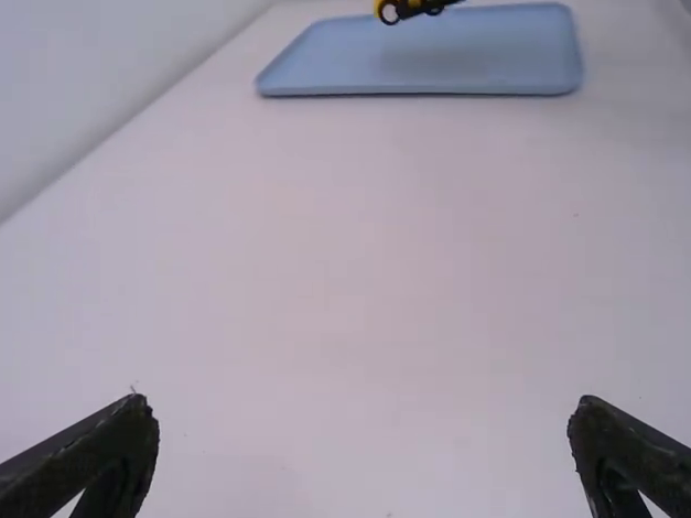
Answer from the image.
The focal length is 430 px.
The range from the camera to the tray at pixel (479, 74) is 48.4 centimetres.
The range from the camera to the point at (351, 500) is 19.2 centimetres.
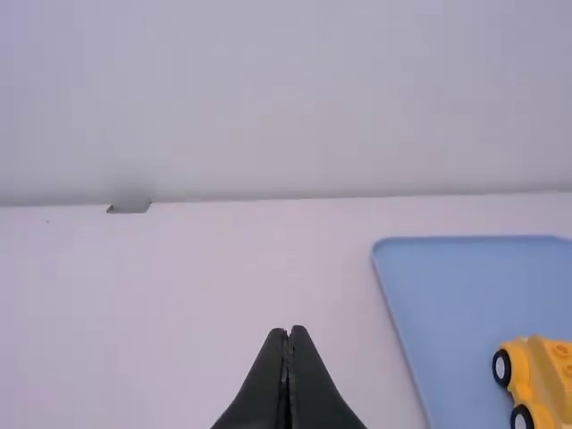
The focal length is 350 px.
The range from the camera to the taxi at pixel (537, 380) is 25.2 centimetres.
The range from the camera to the point at (423, 409) is 27.5 centimetres.
